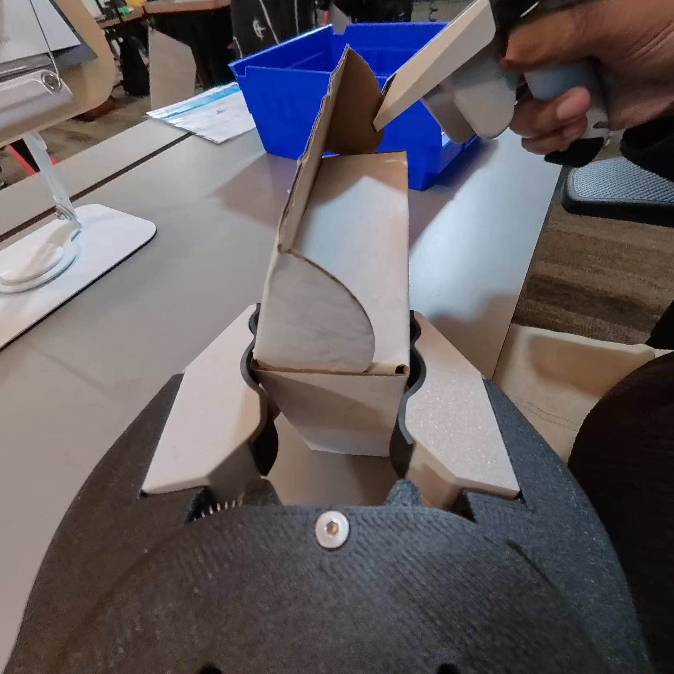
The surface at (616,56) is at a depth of 14.7 centimetres.
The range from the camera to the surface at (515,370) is 27.7 centimetres.
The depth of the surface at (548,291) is 112.3 centimetres.
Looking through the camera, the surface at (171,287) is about 27.8 centimetres away.
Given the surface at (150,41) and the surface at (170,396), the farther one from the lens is the surface at (150,41).
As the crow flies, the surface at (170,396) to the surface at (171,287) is 23.7 centimetres.
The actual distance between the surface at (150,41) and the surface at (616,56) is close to 284.5 centimetres.
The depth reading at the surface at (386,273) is 10.7 centimetres.
